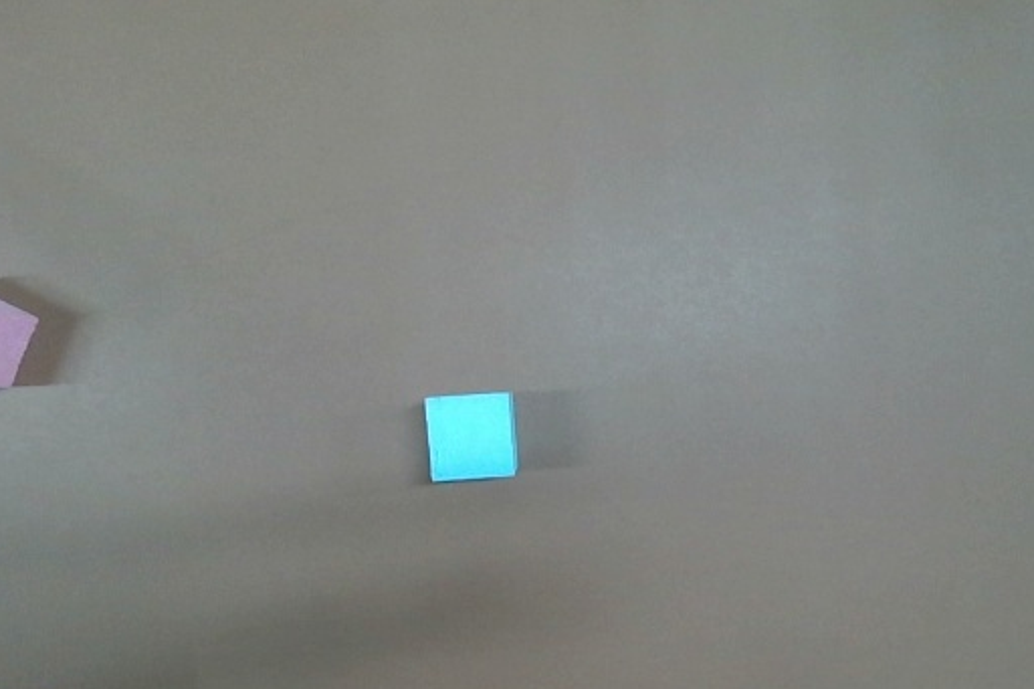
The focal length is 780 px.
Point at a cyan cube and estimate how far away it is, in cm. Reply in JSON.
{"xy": [469, 425], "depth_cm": 54.7}
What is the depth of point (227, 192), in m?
0.592
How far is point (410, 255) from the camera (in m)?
0.596
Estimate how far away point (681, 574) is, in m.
0.619
